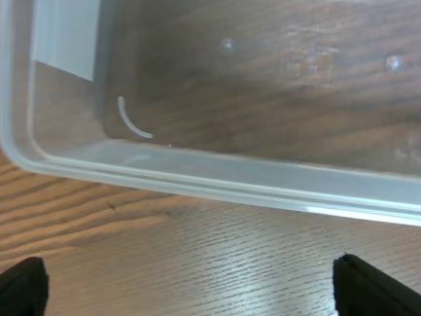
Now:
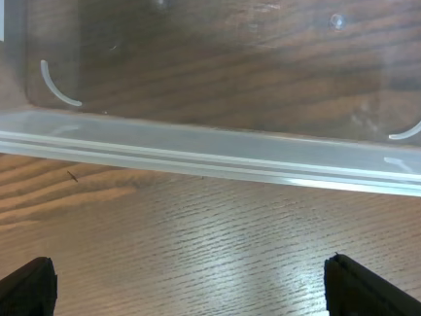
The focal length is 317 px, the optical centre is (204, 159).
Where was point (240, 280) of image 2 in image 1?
[268, 307]
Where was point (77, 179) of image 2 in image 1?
[115, 208]
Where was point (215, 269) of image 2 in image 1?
[243, 296]
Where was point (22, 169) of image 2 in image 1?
[66, 199]
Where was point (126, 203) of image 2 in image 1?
[160, 231]
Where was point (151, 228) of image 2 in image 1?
[182, 255]
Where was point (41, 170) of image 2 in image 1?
[82, 200]
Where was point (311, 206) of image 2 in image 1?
[337, 235]
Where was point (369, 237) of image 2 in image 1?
[397, 266]
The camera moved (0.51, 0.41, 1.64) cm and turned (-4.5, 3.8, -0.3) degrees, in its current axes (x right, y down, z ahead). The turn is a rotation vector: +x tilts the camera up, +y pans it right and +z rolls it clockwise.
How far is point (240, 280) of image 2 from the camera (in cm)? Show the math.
Same point in image 1: (268, 307)
Lens distortion: small
With the camera's turn undone = (268, 307) rotated by (4.5, -3.8, 0.3) degrees = (244, 277)
Shift in x = 244 - 240 = 4 px, too small to triangulate
Estimated depth: about 23.7 cm
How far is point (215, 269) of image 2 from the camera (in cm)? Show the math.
Same point in image 1: (243, 296)
Lens distortion: small
With the camera's turn undone = (243, 296) rotated by (4.5, -3.8, 0.3) degrees = (220, 267)
Shift in x = 220 - 215 = 5 px, too small to triangulate
Estimated depth: about 23.6 cm
